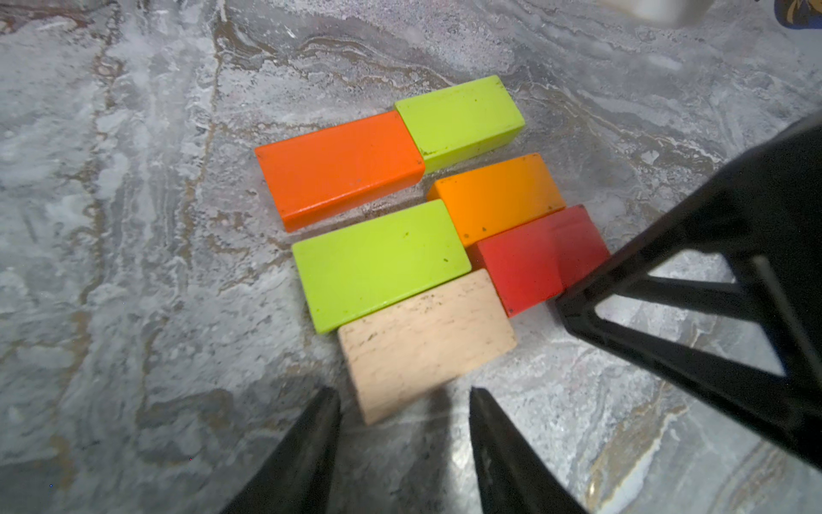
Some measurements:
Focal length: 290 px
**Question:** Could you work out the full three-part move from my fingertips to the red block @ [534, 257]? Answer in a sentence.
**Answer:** It's 1.9 in right, 1.4 in up and 1.2 in forward.

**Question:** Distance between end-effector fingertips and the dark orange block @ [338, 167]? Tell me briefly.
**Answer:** 3.1 in away.

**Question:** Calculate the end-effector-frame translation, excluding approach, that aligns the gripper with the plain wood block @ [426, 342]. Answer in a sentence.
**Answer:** Go 0.3 in right and 0.8 in up.

